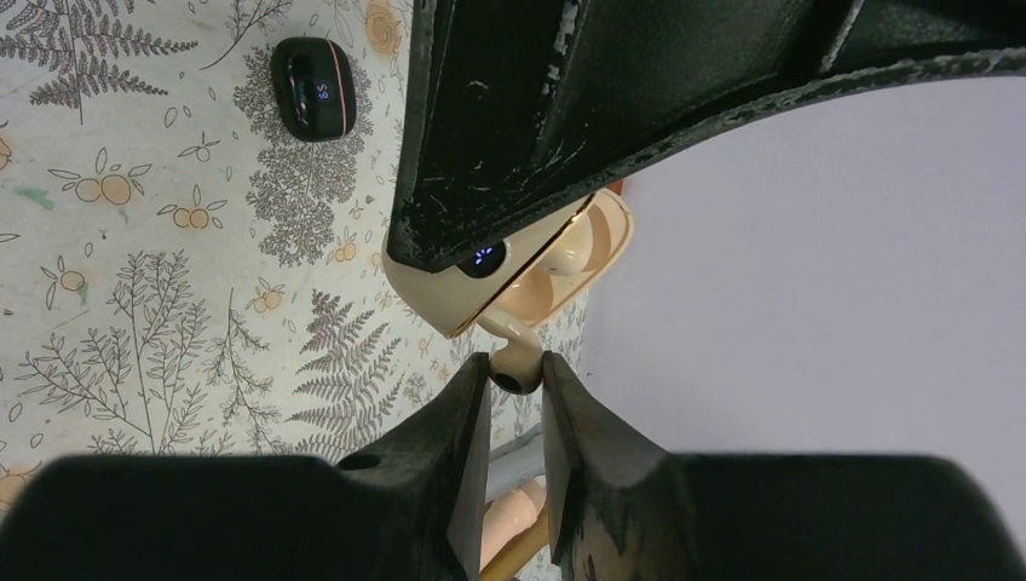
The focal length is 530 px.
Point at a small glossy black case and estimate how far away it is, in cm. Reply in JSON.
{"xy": [311, 73], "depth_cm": 27.2}
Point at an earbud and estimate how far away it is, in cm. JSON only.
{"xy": [514, 362], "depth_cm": 13.6}
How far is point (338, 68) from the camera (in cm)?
28.3
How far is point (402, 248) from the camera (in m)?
0.112
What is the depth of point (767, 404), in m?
0.593
